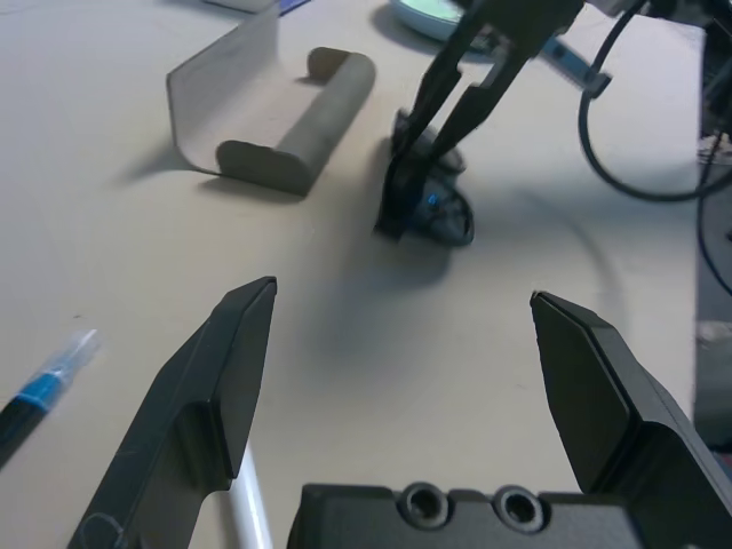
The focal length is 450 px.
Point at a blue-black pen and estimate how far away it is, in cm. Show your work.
Position in the image: (24, 412)
Endpoints: (28, 382), (54, 404)
Span in the image = sqrt((54 - 28)^2 + (404 - 382)^2) = 34 px
Real span ≈ 1.4 cm
Depth = focal length * real span / span in the image = 450 * 1.4 / 34 = 18.5 cm
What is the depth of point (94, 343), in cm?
20.6
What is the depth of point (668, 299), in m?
0.27
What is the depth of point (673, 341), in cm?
25.0
